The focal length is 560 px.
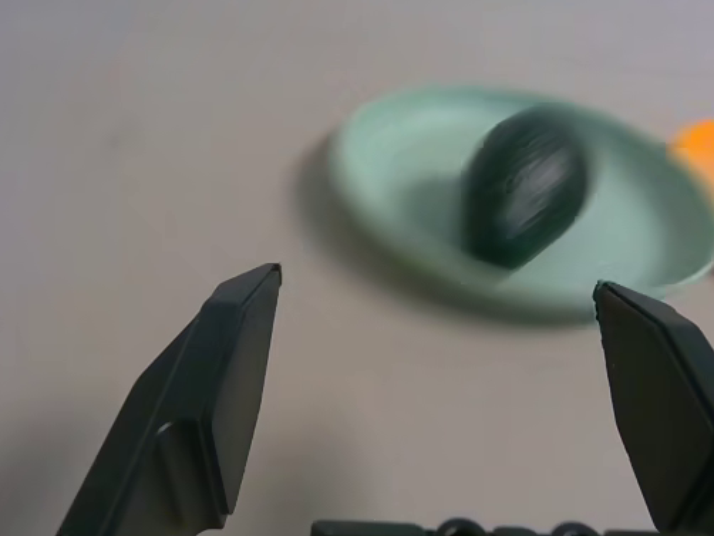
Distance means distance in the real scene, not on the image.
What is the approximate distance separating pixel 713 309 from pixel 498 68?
0.230 metres

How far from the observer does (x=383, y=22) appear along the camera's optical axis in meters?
0.439

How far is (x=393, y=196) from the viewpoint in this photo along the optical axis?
0.887ft

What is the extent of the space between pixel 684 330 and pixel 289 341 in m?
0.145

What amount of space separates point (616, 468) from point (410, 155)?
184 mm

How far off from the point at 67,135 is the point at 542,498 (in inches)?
11.11

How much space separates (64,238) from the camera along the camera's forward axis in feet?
0.798

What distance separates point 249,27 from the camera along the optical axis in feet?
1.367

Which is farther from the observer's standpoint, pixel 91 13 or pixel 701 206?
pixel 91 13

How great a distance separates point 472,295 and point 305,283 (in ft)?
0.232

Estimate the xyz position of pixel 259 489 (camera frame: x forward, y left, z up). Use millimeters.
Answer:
(170, 29, -66)

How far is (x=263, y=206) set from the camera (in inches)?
10.61

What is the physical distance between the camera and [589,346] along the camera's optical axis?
21.8 cm

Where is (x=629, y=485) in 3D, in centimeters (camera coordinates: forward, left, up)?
(17.6, -8.8, -7.0)

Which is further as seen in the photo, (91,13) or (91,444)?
(91,13)

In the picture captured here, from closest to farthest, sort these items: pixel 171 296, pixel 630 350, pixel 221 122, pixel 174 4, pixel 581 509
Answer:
pixel 630 350 → pixel 581 509 → pixel 171 296 → pixel 221 122 → pixel 174 4

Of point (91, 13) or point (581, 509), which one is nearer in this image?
point (581, 509)

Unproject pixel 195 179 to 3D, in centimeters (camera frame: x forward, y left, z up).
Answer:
(28.0, 7.9, 4.3)

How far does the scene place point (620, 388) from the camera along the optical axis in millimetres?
109

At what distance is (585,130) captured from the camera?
32.2cm

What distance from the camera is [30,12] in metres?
0.408

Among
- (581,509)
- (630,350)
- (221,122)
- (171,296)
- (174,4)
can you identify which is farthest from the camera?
(174,4)

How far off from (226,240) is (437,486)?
13.8 cm
